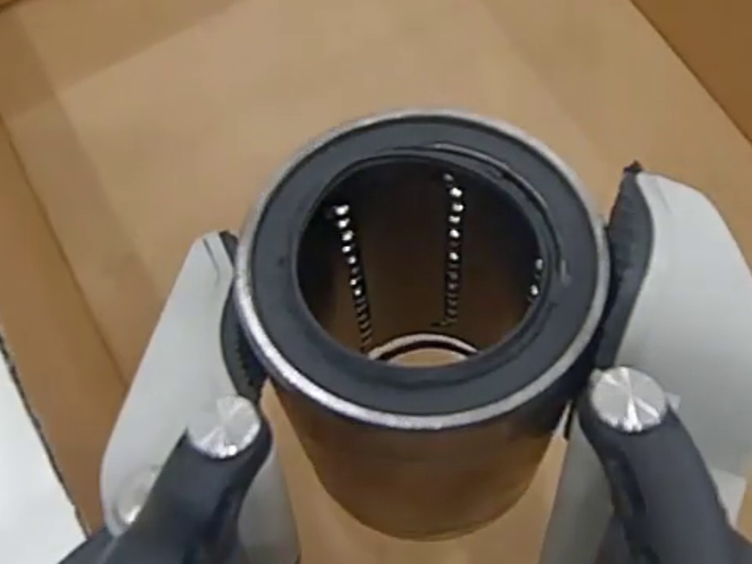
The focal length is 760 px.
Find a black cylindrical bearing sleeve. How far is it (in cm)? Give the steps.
Location: (416, 397)
Edges: (281, 396), (603, 228)
Apparent size = sqrt((603 - 281)^2 + (396 - 228)^2) = 363 px
Actual size: about 5.1 cm
Depth = focal length * actual size / apparent size = 760 * 5.1 / 363 = 10.7 cm
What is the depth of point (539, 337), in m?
0.103
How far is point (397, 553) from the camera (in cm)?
19.7
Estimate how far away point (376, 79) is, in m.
0.246
